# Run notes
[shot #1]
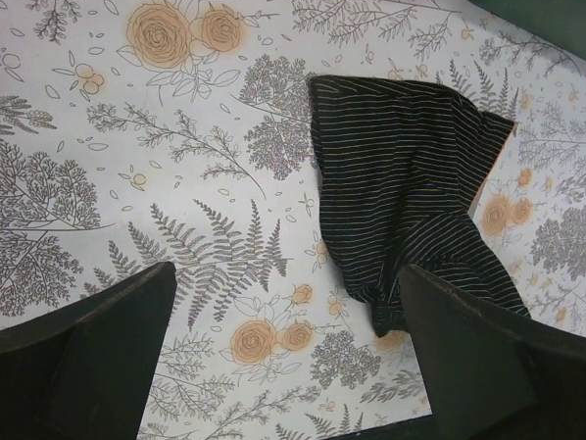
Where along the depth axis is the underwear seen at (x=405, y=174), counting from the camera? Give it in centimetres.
34.4 cm
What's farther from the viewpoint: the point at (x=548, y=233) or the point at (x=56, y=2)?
the point at (x=548, y=233)
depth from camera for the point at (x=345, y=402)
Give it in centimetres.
37.7 cm
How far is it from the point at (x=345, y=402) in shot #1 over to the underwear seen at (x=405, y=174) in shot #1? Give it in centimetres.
22.8 cm
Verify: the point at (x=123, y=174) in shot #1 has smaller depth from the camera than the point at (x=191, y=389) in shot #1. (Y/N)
Y
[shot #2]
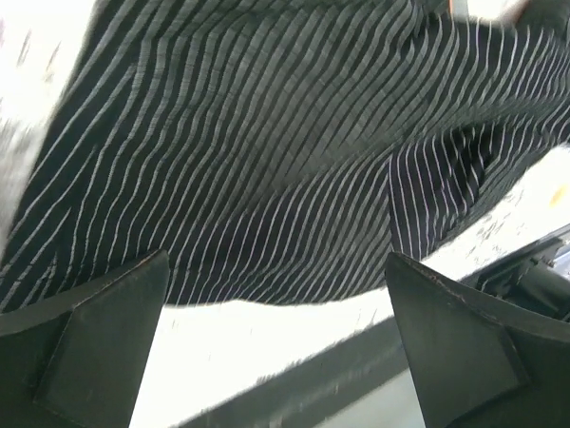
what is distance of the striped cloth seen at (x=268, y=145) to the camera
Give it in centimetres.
14.8 cm
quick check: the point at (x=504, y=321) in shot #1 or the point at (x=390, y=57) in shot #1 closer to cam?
the point at (x=504, y=321) in shot #1
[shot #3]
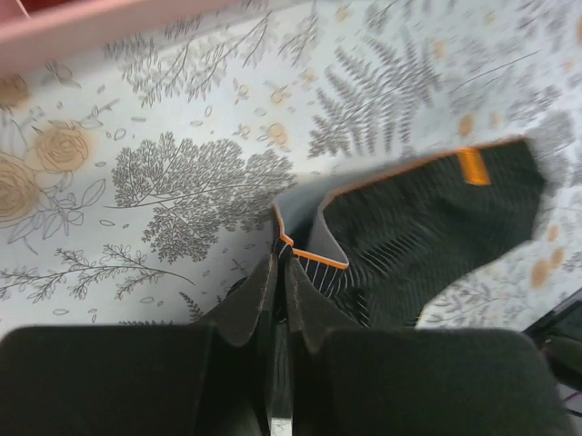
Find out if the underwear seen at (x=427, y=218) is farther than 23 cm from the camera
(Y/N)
Y
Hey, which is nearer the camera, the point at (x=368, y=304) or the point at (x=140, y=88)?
the point at (x=140, y=88)
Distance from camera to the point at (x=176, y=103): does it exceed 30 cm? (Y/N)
N
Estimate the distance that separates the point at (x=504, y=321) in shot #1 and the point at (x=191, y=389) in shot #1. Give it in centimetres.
27.6 cm
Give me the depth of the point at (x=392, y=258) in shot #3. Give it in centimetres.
30.2 cm
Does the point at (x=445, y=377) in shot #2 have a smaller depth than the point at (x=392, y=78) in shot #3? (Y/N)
Y
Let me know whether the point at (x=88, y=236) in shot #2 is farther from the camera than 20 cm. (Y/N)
N
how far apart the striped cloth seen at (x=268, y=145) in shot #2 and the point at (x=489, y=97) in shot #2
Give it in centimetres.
12.6 cm
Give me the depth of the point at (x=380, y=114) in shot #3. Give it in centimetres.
30.9 cm
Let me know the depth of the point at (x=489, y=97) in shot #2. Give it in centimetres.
19.3 cm
